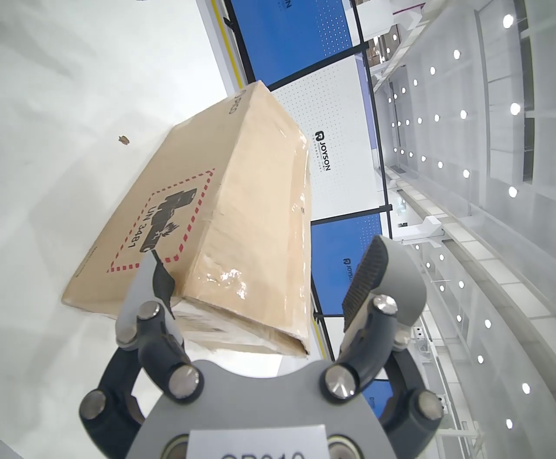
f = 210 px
(1) Which is more close to camera, the surface at (262, 17) or the surface at (238, 187)?
Solution: The surface at (238, 187)
(2) Which is more close to camera, the surface at (47, 160) or the surface at (96, 111)?
Solution: The surface at (47, 160)
(3) Which is more close to camera, the surface at (73, 124) or the surface at (54, 352)?
Solution: The surface at (54, 352)
(4) Give me the direct distance from the surface at (47, 160) to the surface at (73, 124).
Solution: Roughly 2.1 in
(5) What's the depth to the surface at (321, 254)?
Solution: Roughly 112.9 in
